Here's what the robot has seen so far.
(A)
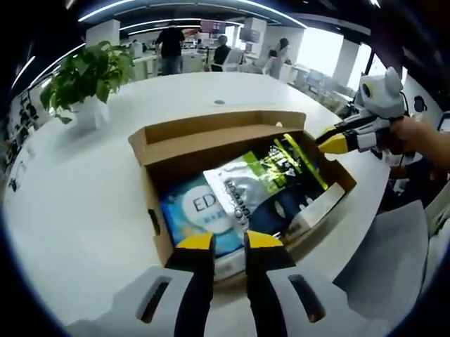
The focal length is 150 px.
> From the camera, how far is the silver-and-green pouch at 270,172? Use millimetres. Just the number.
212
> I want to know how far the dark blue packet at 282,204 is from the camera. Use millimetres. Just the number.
188
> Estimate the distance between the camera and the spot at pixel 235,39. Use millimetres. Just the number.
2925
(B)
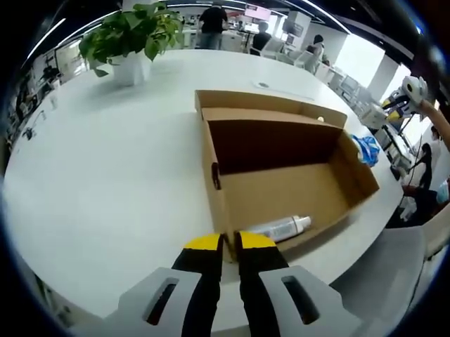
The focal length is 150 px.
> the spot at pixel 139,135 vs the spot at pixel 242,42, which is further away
spot at pixel 242,42
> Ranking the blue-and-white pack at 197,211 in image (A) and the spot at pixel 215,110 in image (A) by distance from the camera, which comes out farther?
spot at pixel 215,110 in image (A)
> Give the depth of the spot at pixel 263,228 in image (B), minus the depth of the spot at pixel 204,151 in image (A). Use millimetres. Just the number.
-27
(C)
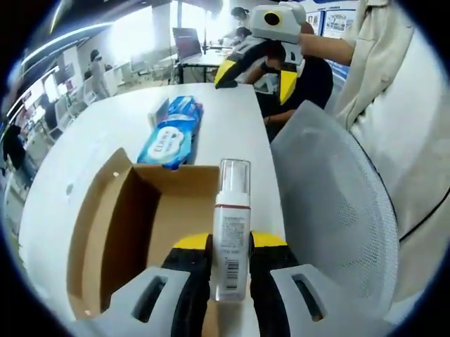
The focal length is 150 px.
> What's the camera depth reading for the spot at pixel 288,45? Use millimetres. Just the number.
155
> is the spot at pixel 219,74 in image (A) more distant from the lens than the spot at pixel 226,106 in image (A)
yes
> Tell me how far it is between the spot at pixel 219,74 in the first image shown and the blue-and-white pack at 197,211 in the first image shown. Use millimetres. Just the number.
986
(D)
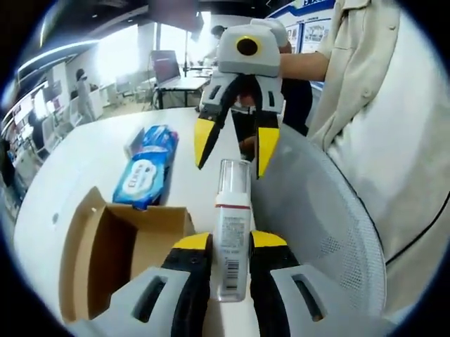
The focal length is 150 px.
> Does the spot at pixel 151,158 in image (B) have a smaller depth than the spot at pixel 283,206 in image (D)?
yes
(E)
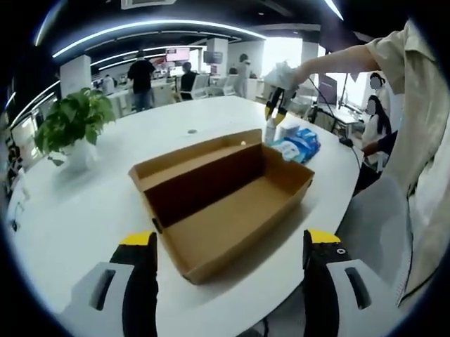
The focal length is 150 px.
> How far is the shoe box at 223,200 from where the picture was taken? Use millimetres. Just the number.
320
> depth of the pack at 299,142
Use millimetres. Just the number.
484
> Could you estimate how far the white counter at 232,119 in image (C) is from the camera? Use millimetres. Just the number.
460
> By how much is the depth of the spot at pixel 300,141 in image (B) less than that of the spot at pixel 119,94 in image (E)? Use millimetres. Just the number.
1911
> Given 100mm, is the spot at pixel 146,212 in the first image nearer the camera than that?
no
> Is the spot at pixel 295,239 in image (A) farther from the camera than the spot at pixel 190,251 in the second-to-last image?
yes
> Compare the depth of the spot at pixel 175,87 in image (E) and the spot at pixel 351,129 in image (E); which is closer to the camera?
spot at pixel 351,129 in image (E)
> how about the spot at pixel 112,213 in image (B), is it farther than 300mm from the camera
no
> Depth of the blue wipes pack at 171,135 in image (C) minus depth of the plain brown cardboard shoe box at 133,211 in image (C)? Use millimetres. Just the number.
138
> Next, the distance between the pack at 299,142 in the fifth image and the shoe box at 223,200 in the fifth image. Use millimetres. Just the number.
346
